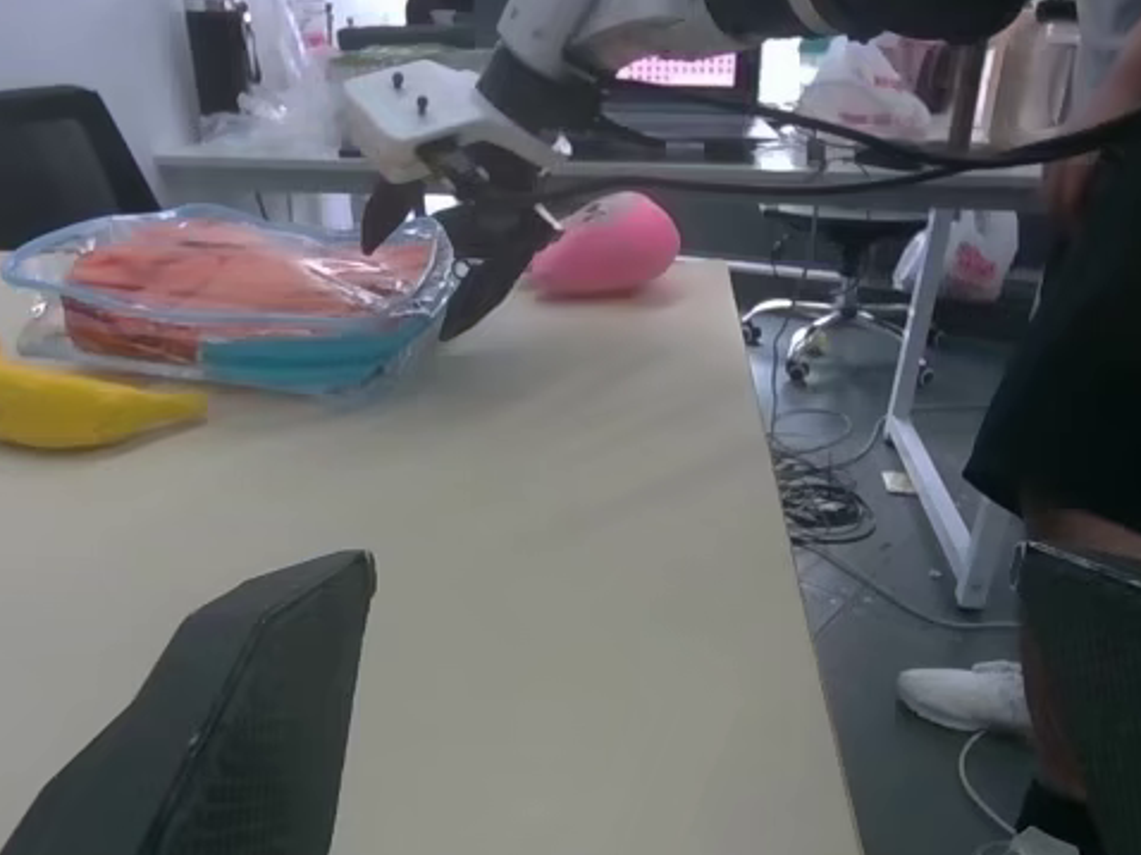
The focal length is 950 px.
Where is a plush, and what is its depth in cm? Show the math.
Pixel: (619, 244)
Opposite edges: (539, 292), (666, 216)
Size in the image = sqrt((666 - 539)^2 + (292 - 216)^2) = 148 px
Real size ≈ 9.4 cm
Depth = focal length * real size / size in the image = 950 * 9.4 / 148 = 60.3 cm
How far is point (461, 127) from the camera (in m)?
0.430
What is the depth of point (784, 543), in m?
0.370
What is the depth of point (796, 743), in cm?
27.3
